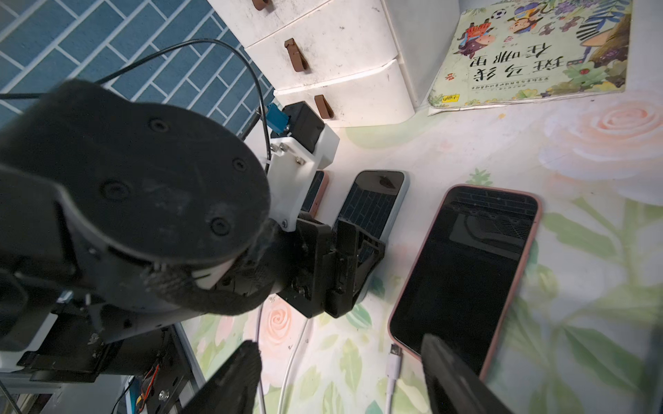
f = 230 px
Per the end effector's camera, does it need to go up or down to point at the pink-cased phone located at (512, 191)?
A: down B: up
B
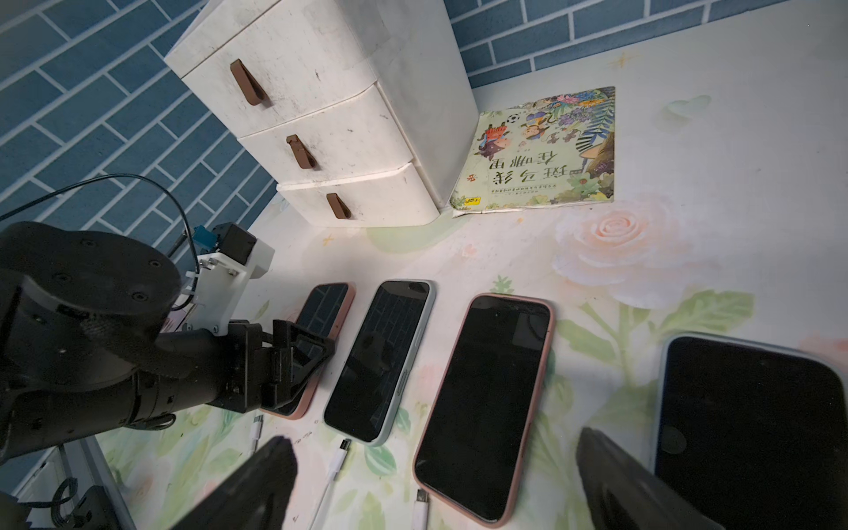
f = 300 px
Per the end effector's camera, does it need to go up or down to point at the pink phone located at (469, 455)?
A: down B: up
A
